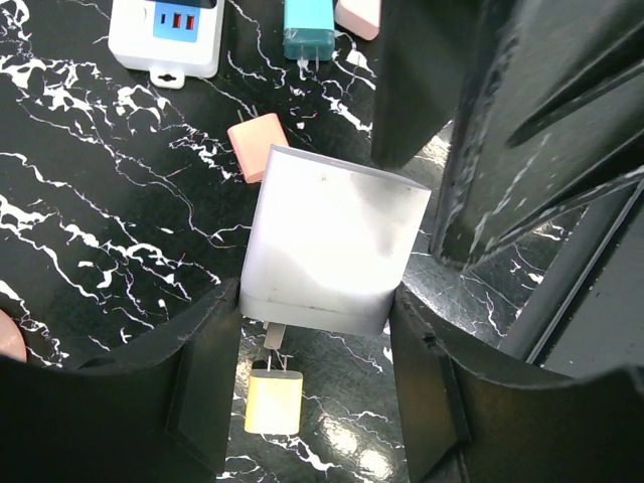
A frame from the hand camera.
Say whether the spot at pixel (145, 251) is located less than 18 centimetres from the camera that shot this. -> No.
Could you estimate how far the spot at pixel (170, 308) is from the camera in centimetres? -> 31.9 centimetres.
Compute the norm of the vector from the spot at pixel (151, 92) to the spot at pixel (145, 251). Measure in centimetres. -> 13.4 centimetres.
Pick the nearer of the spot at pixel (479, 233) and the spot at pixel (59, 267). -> The spot at pixel (479, 233).
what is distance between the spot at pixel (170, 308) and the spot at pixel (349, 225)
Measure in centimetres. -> 24.4 centimetres.
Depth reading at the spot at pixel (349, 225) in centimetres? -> 12.3 centimetres.
